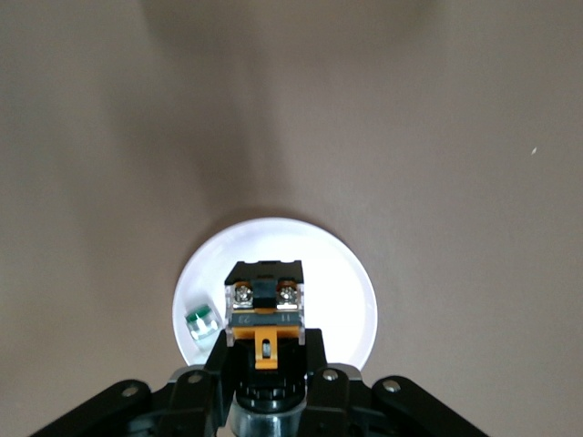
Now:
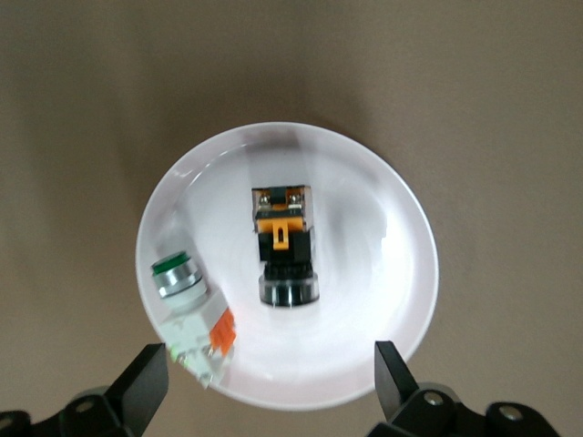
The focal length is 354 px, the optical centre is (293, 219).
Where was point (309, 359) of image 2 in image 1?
hidden
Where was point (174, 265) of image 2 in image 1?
[200, 315]
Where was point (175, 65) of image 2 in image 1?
[198, 179]
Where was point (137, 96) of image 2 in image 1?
[170, 199]
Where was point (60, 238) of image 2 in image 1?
[106, 300]
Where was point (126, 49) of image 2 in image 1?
[163, 169]
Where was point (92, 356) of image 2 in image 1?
hidden
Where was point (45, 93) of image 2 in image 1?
[101, 198]
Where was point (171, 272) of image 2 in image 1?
[199, 320]
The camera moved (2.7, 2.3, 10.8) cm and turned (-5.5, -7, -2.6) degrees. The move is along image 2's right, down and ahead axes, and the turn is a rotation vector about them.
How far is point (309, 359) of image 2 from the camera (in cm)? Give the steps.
In image 1: hidden, so can't triangulate
Estimated depth ≈ 23.6 cm
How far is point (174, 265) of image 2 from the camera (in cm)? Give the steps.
In image 1: (200, 315)
Lens distortion: small
Corrected for the turn = (200, 315) rotated by (5.5, 7, 2.6) degrees = (243, 274)
Disparity in x = 243 - 174 = 69 px
Pixels from centre = 243 - 293 = -50 px
Depth = (focal length * move right - pixels from centre * move ahead) / disparity = (354 * 2.7 - (-50) * 10.8) / 69 = (955.8 - (-540)) / 69 = 1495.8 / 69 = 21.7 cm
